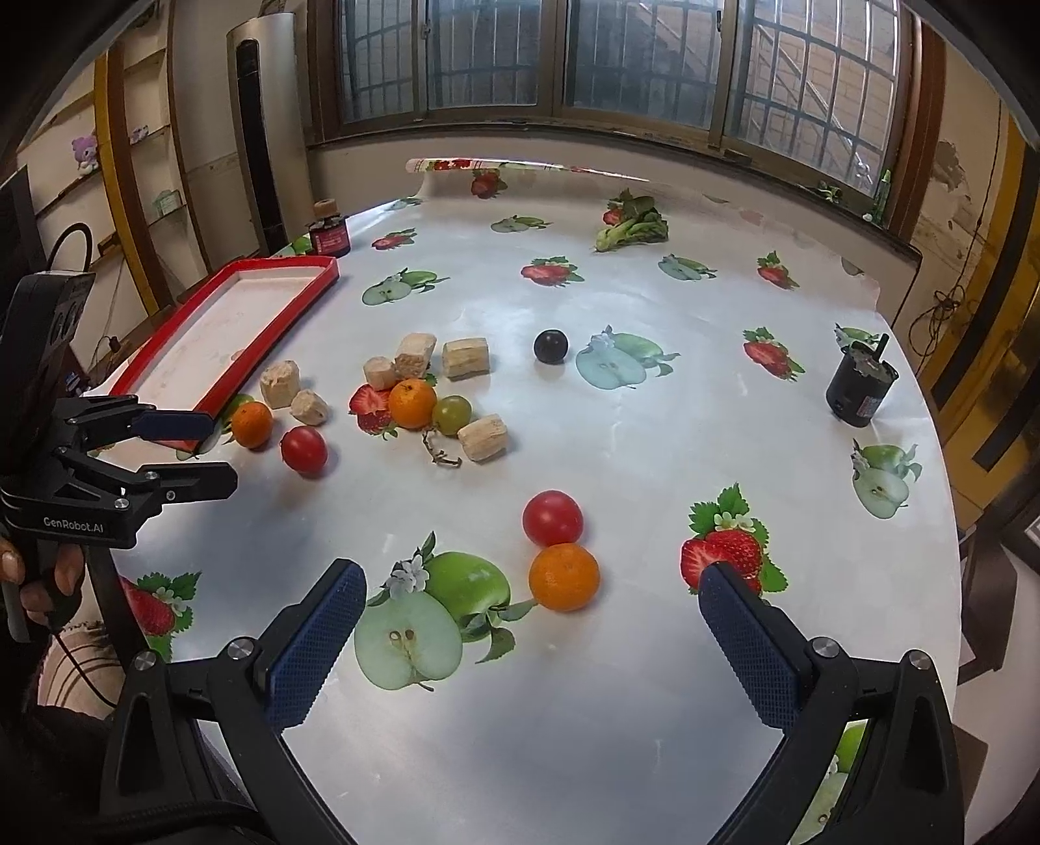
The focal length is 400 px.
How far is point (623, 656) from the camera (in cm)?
17.9
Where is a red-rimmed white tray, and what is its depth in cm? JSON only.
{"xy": [251, 300], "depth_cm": 39.9}
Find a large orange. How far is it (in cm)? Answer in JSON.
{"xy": [565, 573], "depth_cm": 18.2}
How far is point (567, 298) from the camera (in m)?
0.40
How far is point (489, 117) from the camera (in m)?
1.23
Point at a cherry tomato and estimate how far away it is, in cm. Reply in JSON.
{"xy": [554, 517], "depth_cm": 20.5}
